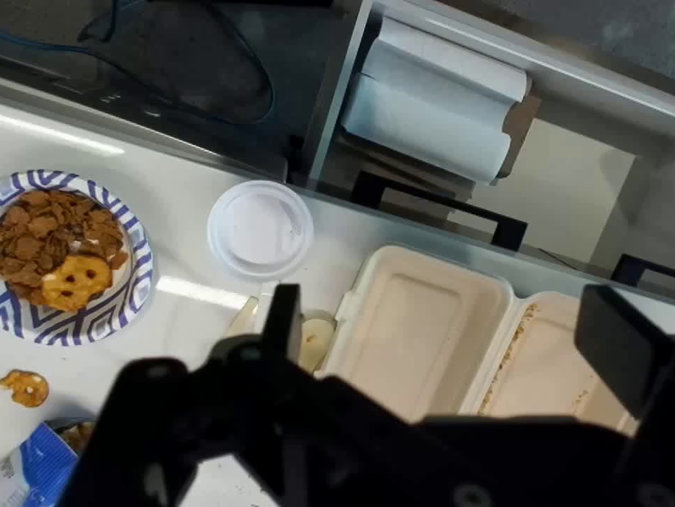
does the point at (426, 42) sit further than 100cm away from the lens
no

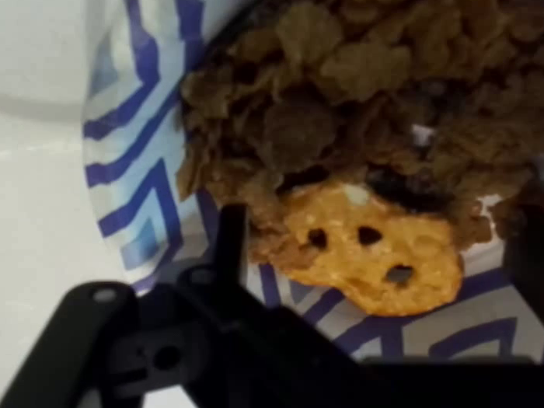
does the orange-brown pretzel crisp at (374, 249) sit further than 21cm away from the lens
no

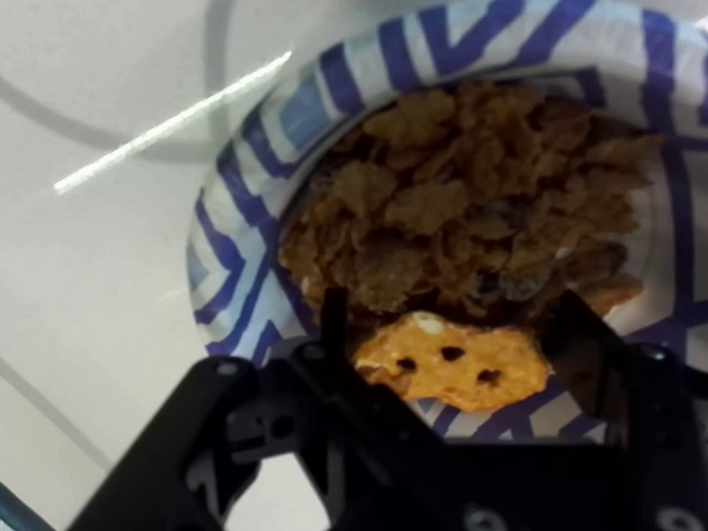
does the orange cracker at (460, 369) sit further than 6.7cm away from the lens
yes

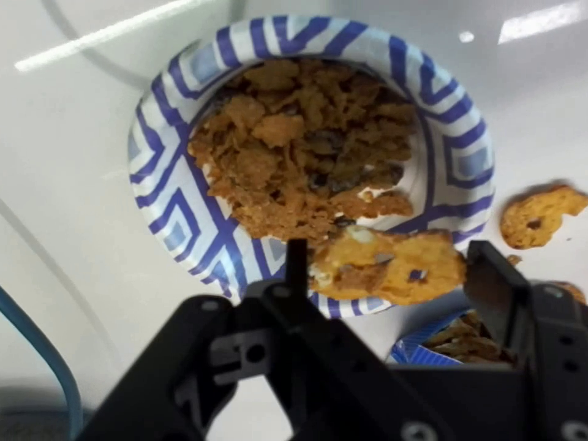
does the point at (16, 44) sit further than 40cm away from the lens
no

